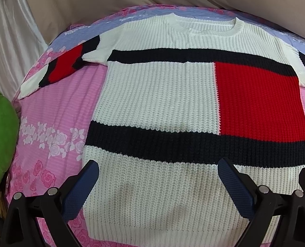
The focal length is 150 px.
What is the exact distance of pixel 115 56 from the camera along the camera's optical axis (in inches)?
12.69

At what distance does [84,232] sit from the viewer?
0.176m

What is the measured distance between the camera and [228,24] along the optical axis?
326 mm

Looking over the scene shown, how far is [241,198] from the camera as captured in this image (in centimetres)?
7.0

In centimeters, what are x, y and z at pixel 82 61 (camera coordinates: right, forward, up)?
(-18.8, 32.8, 16.3)

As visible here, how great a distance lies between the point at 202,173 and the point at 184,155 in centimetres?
3.8

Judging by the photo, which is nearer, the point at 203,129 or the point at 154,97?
the point at 203,129

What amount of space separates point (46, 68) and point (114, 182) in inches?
19.00

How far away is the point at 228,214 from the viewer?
159 mm

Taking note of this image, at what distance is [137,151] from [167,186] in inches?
2.82

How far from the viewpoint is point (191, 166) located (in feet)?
0.658

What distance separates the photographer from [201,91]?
250mm

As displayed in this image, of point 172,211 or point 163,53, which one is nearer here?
point 172,211

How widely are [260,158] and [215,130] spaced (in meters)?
0.095

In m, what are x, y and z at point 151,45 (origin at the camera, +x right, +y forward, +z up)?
(-0.004, 0.322, 0.191)

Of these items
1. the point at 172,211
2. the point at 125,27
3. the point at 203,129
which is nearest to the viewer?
the point at 172,211

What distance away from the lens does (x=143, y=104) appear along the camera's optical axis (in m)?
0.257
